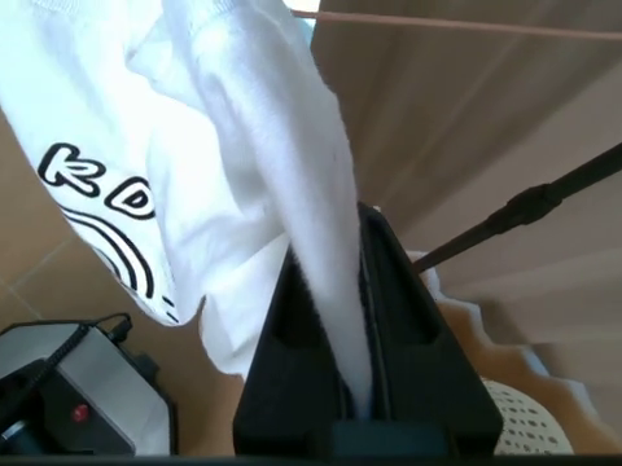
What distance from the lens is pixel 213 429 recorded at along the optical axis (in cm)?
104.2

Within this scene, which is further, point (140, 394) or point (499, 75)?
point (140, 394)

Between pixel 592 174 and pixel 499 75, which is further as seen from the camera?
pixel 499 75

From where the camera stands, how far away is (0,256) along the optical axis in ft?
3.43

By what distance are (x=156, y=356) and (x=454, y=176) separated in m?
0.84

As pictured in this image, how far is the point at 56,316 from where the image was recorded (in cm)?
103.5

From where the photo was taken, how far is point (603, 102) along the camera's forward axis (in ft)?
1.58

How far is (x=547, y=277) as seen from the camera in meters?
0.83

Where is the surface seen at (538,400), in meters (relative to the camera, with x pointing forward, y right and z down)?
(1.153, 0.629, 0.466)

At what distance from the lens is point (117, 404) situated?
79.4 centimetres

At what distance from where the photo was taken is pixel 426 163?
0.92 metres

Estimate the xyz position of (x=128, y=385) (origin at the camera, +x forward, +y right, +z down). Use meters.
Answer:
(0.810, -0.360, 0.300)

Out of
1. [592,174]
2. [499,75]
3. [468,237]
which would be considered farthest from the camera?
[499,75]

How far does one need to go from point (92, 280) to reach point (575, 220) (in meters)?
1.09

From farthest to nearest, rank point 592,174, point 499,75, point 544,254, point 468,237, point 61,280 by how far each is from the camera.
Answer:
1. point 61,280
2. point 544,254
3. point 499,75
4. point 468,237
5. point 592,174

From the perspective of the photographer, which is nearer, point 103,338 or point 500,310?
point 103,338

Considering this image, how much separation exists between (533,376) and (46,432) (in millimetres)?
1206

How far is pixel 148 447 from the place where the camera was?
0.78 metres

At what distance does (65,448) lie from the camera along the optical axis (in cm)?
77.5

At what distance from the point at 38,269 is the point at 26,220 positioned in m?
0.14

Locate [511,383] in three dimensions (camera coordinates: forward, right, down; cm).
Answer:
(116.5, 55.8, 42.3)

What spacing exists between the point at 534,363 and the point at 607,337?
371 millimetres

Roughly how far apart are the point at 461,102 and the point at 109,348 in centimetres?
82.2
